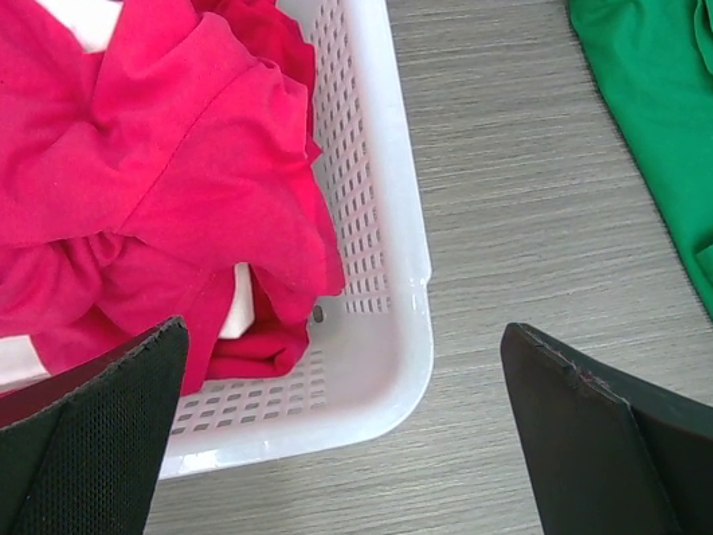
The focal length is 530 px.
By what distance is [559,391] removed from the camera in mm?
110

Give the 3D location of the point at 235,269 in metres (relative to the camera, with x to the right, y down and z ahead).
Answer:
(-0.059, 0.001, 0.259)

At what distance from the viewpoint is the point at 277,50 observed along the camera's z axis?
28.1cm

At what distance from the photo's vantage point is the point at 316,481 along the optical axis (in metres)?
0.318

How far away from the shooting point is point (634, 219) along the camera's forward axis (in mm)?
336

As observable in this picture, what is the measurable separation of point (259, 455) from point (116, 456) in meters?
0.116

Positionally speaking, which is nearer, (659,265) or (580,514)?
(580,514)

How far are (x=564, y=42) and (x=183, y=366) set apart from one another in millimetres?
321

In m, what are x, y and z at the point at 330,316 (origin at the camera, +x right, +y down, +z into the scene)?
(-0.015, 0.029, 0.312)

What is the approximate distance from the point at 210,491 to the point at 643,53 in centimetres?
38.1

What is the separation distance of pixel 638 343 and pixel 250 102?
27.4 centimetres

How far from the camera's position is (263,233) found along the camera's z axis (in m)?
0.243

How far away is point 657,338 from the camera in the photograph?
0.332m

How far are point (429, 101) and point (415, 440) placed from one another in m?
0.212

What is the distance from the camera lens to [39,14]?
0.235 metres

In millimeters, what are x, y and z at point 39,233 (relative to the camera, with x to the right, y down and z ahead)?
(-129, -14, 213)

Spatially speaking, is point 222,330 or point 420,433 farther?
point 420,433

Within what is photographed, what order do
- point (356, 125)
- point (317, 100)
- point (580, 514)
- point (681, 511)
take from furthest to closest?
point (317, 100)
point (356, 125)
point (580, 514)
point (681, 511)

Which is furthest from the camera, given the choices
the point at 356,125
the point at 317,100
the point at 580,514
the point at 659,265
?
the point at 659,265

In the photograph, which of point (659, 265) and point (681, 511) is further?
point (659, 265)

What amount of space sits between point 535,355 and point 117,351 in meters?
0.096

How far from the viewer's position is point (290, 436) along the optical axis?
0.706ft

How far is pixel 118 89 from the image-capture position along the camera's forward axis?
0.230m
